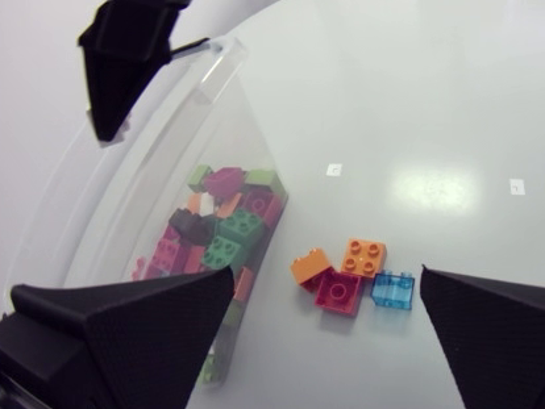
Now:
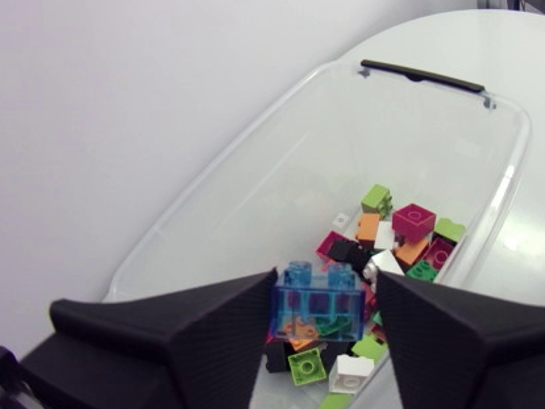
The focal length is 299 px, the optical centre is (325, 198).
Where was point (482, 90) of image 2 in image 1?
[207, 39]
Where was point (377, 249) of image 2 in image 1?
[203, 216]
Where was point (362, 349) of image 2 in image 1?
hidden
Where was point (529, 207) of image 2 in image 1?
[351, 133]
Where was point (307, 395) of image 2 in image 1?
hidden
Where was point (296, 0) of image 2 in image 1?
hidden
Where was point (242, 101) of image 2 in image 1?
hidden
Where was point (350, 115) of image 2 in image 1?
[151, 112]
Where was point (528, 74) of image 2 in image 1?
[350, 25]
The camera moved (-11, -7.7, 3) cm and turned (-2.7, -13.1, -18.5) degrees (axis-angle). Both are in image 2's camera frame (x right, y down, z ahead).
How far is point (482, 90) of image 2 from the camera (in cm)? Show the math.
Same point in image 1: (207, 39)
Lens distortion: too large to triangulate
Depth by eye: about 17.8 cm
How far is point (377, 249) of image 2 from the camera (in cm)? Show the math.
Same point in image 1: (203, 216)
Lens distortion: too large to triangulate
Depth by eye: about 29.4 cm
